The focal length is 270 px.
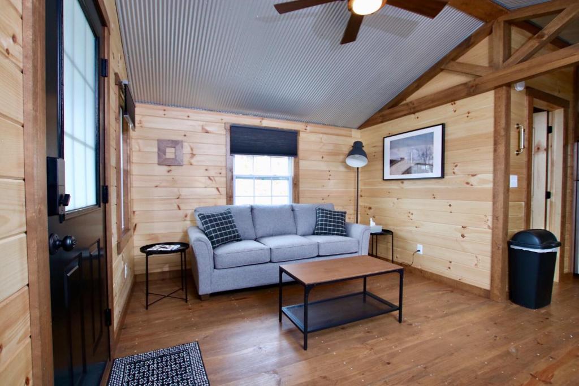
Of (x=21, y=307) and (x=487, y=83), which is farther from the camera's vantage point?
(x=487, y=83)

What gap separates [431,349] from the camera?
1958 mm

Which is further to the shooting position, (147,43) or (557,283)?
(557,283)

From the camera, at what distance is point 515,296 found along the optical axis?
8.98 feet

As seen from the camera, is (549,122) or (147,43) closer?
(147,43)

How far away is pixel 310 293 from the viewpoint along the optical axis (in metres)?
3.00

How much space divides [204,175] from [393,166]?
270 cm

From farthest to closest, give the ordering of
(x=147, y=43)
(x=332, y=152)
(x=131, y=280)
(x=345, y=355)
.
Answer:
(x=332, y=152), (x=131, y=280), (x=147, y=43), (x=345, y=355)

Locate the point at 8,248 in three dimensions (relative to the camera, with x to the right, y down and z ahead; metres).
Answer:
(-0.67, 0.13, 0.66)

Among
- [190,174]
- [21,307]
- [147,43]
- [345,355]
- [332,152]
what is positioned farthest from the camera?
[332,152]

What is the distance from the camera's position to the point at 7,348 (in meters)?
0.64

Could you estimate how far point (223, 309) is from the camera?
2.62 meters

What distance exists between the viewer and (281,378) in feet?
5.46

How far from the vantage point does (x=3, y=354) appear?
24.7 inches

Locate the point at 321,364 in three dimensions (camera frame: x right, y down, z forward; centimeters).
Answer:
(21, 112, 180)

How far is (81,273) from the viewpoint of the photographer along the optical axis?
1.23m

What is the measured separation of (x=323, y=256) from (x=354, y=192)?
5.75 ft

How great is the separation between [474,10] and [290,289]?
11.4 feet

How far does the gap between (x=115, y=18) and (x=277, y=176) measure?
2622 millimetres

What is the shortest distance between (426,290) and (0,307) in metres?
3.39

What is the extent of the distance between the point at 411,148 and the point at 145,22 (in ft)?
10.9

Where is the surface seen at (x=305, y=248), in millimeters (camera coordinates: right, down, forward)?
(189, 657, 3225)

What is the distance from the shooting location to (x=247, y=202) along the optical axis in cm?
404
